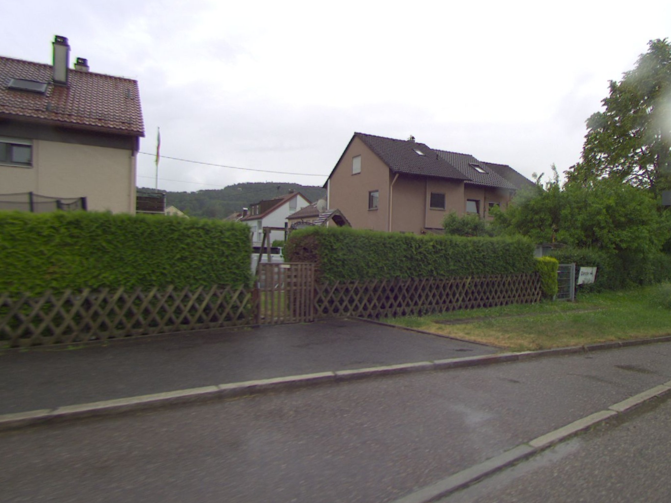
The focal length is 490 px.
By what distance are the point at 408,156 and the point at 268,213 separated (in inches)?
1509

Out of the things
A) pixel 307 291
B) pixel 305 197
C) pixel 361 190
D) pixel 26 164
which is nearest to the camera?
pixel 307 291

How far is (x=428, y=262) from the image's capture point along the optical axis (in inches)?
406

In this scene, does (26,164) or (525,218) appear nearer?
(525,218)

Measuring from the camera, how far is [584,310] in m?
10.6

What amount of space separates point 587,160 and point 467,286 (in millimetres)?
18638

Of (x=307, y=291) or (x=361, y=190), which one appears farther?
(x=361, y=190)

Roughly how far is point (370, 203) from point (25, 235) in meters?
28.3

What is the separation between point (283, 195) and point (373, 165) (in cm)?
4475

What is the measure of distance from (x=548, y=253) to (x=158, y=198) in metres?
17.3

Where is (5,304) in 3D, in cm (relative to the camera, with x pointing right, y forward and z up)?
(-396, 633, -62)

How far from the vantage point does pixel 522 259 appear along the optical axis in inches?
478

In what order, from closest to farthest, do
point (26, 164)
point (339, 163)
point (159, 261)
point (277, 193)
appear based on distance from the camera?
point (159, 261) → point (26, 164) → point (339, 163) → point (277, 193)

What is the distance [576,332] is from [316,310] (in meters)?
4.51

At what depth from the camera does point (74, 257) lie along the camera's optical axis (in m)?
6.65

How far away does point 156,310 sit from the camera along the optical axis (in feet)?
23.5

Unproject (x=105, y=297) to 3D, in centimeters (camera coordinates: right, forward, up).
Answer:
(-305, 686, -59)

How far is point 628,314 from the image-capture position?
32.6 feet

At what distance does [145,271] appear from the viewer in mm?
7121

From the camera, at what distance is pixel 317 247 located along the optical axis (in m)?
8.94

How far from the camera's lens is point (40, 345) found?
6.36 metres

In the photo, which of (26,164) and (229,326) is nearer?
(229,326)

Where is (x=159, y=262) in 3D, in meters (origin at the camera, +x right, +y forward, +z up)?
(-2.48, 7.23, -0.15)
